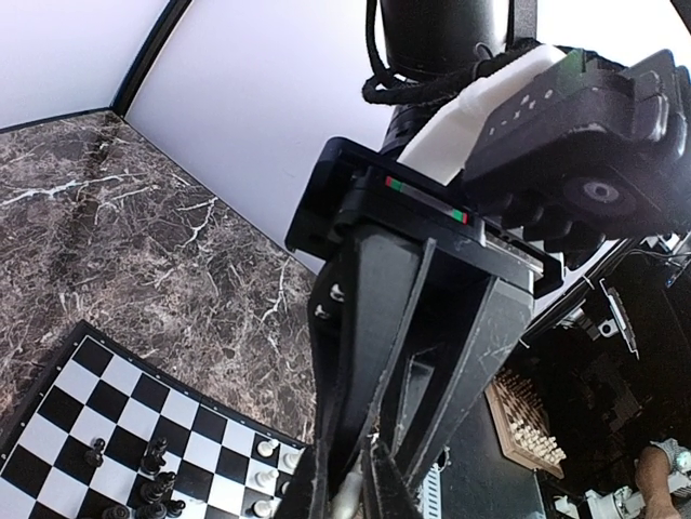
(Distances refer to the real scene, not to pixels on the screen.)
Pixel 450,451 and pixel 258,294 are 0.412 m apart.
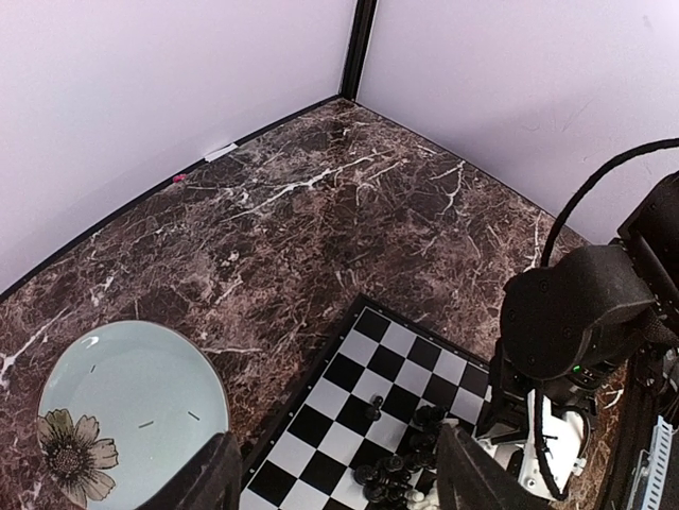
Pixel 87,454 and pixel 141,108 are 0.415 m apart.
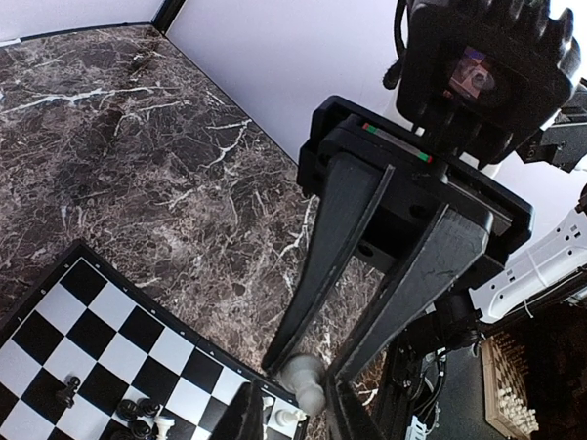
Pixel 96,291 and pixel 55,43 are 0.387 m apart.
